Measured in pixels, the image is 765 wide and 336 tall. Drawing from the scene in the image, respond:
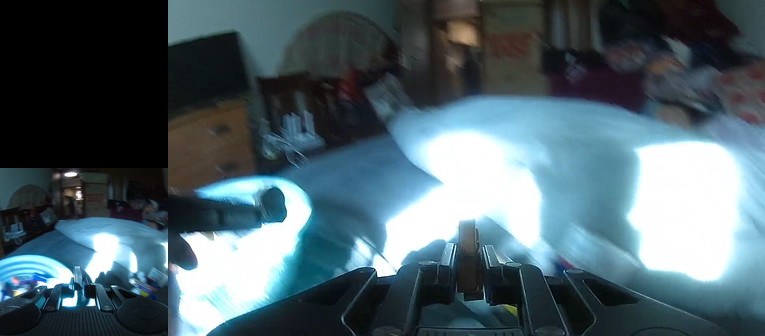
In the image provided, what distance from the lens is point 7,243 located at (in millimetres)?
1051

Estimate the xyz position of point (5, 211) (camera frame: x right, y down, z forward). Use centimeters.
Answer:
(-137.4, -74.0, 116.4)

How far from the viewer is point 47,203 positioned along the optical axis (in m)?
2.03

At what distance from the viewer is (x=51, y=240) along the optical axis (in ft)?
2.77

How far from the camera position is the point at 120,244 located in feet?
1.76

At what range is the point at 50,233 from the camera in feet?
3.46

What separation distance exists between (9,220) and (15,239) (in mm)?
530

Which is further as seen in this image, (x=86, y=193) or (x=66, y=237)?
(x=86, y=193)

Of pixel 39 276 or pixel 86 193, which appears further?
pixel 86 193

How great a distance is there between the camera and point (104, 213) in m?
1.56

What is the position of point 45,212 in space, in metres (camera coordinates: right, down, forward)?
(-0.845, -0.904, 1.914)

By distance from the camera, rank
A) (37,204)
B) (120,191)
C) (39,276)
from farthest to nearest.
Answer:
1. (37,204)
2. (120,191)
3. (39,276)

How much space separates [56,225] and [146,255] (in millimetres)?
1137

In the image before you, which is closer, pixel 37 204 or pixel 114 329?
pixel 114 329

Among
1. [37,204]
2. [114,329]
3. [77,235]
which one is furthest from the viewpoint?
[37,204]

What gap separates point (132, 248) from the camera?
50.3cm

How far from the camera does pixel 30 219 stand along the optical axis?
1.76 metres

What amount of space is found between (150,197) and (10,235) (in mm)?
2440

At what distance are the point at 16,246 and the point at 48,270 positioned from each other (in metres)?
1.34

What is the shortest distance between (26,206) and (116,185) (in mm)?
1990

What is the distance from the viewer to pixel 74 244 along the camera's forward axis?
764 mm

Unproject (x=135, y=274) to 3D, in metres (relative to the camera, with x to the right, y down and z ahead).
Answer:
(0.271, 0.113, 0.445)

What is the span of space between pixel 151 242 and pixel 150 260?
0.16m
